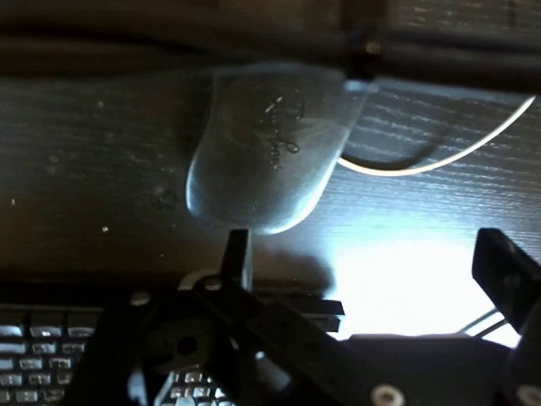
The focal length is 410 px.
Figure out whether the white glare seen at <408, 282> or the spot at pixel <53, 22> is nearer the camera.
I'd say the spot at pixel <53, 22>.
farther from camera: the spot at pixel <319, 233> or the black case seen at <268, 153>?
It's the spot at pixel <319, 233>.
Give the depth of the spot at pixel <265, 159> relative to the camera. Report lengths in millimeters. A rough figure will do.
I'd say 215 mm.
